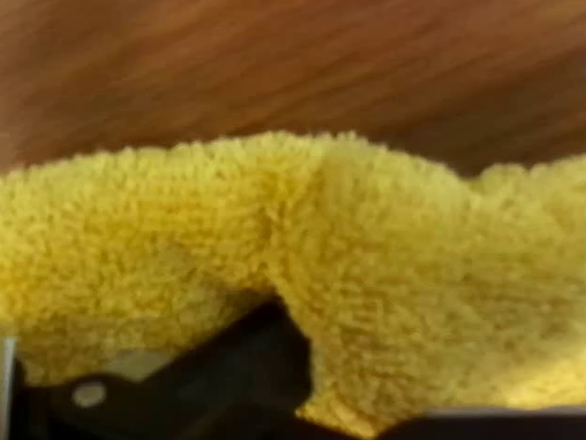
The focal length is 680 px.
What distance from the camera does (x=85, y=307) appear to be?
12.4 centimetres

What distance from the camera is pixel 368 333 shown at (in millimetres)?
120

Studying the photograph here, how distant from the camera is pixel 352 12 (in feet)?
0.365

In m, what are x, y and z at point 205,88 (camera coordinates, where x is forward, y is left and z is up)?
(0.118, 0.015, 0.023)

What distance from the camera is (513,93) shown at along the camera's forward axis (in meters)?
0.117

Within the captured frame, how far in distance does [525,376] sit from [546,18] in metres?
0.064

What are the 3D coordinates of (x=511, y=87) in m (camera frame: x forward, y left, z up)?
(0.116, -0.038, 0.023)

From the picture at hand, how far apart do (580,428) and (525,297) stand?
30 mm

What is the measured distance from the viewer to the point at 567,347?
0.399ft

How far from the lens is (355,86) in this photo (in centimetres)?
11.7

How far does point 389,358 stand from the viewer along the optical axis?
122 mm

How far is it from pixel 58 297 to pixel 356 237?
0.053m

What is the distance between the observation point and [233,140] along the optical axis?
12.1cm

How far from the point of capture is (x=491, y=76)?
0.115m

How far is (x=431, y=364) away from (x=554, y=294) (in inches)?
0.98

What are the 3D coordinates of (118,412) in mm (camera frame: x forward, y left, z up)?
(98, 24, -26)

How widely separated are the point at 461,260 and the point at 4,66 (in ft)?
0.275

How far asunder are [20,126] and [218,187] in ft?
0.124
